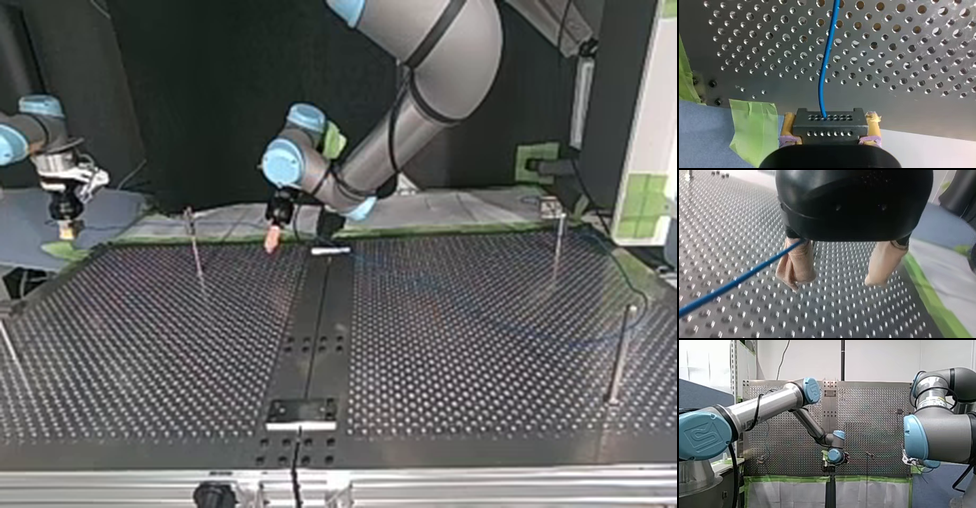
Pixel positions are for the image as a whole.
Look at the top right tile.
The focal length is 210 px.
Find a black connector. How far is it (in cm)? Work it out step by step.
Pixel: (830, 127)
Edge pixels: (792, 126), (867, 126)
Span in pixels = 867 - 792 = 75 px
Actual span ≈ 4.2 cm
Distance = focal length * actual span / span in pixels = 210 * 4.2 / 75 = 11.8 cm
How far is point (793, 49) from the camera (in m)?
0.25
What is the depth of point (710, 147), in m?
0.37
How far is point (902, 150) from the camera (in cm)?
30.6
